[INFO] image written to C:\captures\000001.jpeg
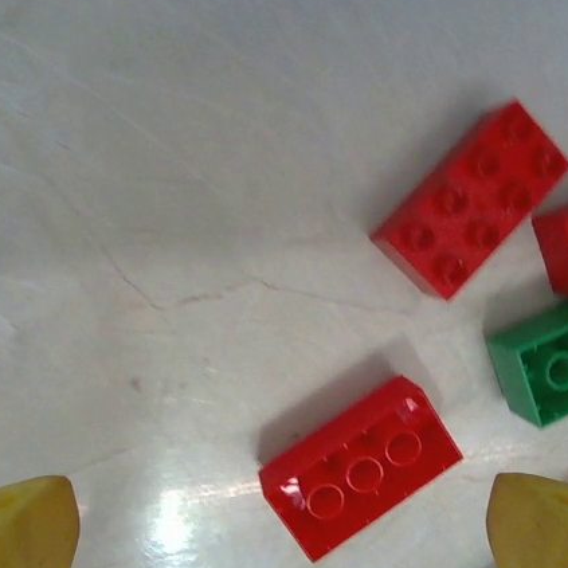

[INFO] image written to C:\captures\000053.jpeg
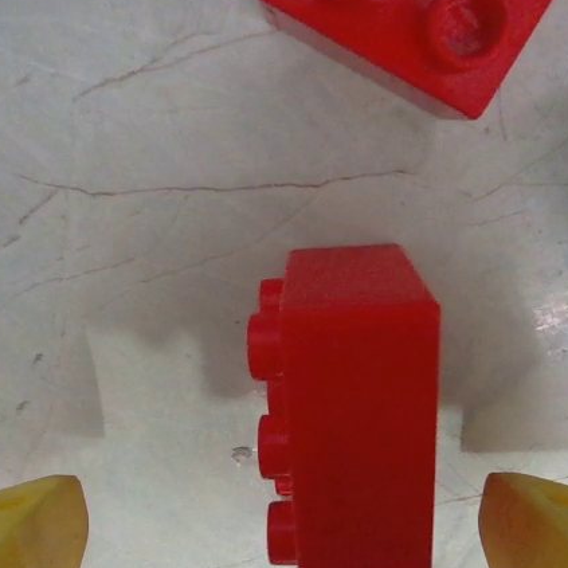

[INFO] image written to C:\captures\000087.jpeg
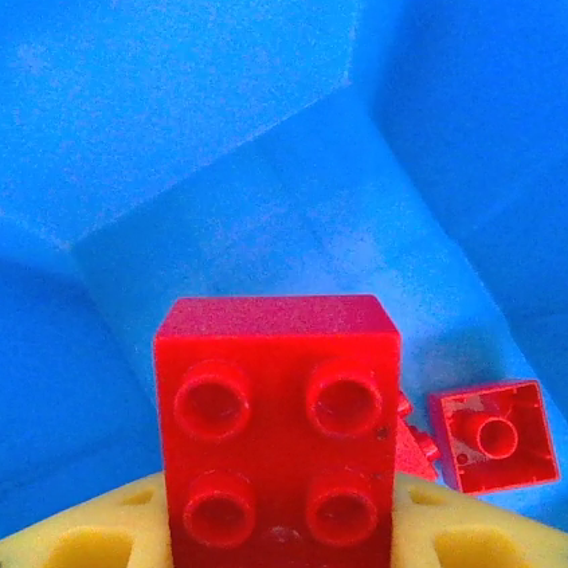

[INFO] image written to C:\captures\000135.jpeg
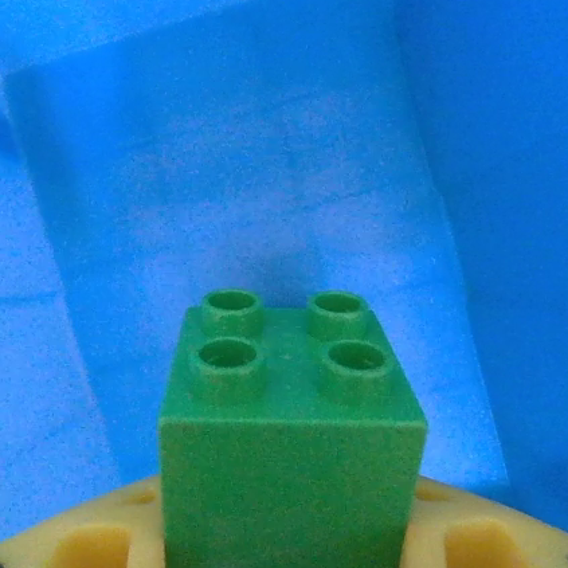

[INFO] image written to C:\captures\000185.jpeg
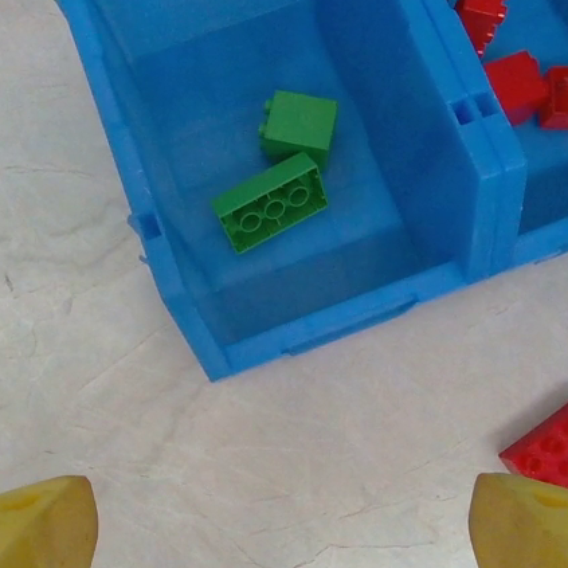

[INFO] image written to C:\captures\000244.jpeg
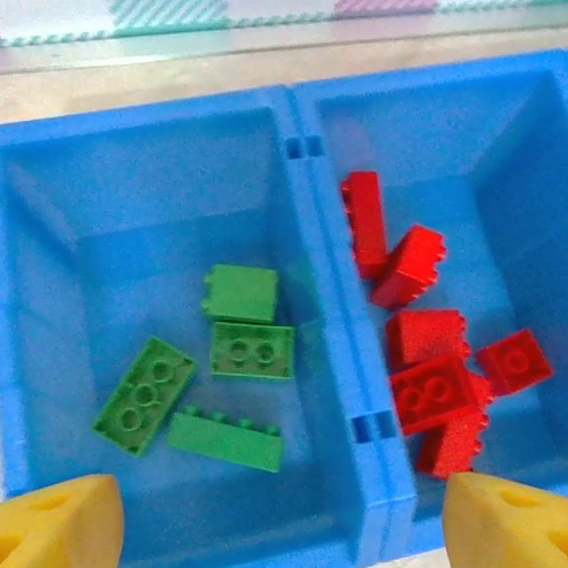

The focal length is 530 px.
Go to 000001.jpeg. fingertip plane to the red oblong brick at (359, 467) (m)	0.072
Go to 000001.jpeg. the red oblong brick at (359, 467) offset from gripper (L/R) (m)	0.028 to the right
